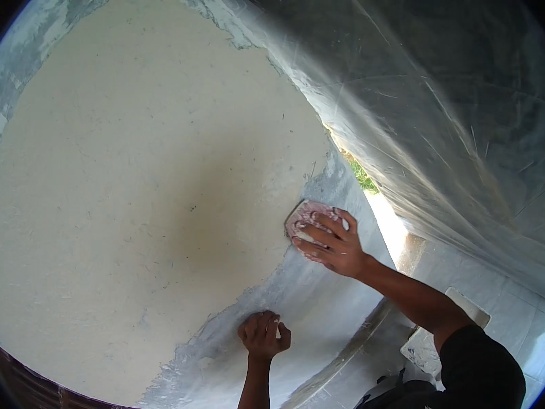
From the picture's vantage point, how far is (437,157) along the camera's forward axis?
368 millimetres

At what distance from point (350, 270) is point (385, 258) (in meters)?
0.42

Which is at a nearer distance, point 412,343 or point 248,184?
point 248,184

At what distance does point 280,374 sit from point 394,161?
804mm

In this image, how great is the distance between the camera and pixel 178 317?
0.29 metres

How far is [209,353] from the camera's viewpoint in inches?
13.99

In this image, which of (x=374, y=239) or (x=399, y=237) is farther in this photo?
(x=399, y=237)

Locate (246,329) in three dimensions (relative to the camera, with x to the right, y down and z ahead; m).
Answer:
(-0.052, 0.242, 0.352)

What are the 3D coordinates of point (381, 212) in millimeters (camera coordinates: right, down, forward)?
(931, 62, 1610)

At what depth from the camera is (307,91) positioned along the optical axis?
0.43m

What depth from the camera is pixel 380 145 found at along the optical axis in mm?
483

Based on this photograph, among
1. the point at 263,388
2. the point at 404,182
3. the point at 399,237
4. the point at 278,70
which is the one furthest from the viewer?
the point at 399,237

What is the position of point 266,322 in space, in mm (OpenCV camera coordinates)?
(-12, 232, 365)

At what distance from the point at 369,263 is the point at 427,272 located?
3.849 feet

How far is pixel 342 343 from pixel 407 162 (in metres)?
0.82

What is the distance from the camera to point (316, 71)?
344mm

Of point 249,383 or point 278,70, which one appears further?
point 249,383

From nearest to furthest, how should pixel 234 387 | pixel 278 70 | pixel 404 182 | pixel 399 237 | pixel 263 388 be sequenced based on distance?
pixel 278 70 < pixel 263 388 < pixel 234 387 < pixel 404 182 < pixel 399 237

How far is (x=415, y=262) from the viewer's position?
3.798 ft

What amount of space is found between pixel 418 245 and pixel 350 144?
1.10 m

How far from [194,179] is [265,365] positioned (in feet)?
1.35

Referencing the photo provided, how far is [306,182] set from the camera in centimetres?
35.4

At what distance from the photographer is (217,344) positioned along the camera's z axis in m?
0.36
